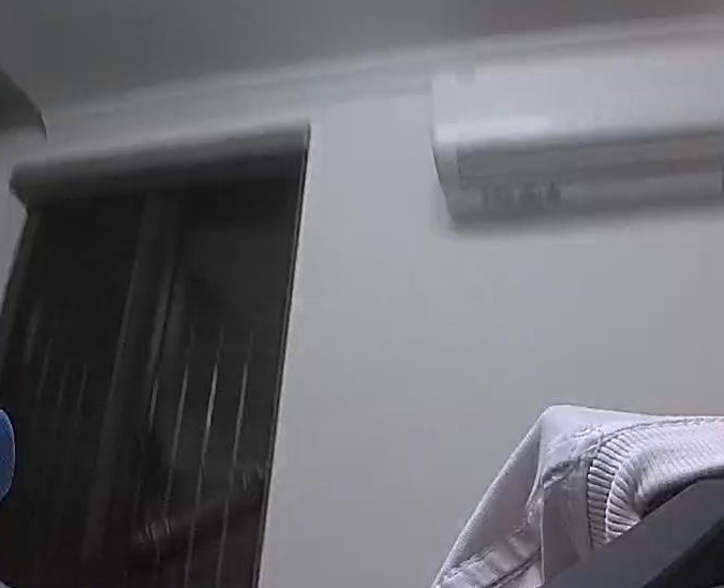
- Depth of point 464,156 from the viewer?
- 1.62 m
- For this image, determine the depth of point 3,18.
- 1.85 m
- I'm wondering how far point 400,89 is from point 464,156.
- 0.41 m
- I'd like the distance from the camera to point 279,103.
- 2.02 m
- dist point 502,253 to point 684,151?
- 0.44 m
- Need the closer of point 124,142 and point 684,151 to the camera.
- point 684,151
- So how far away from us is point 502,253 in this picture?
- 1.69 m
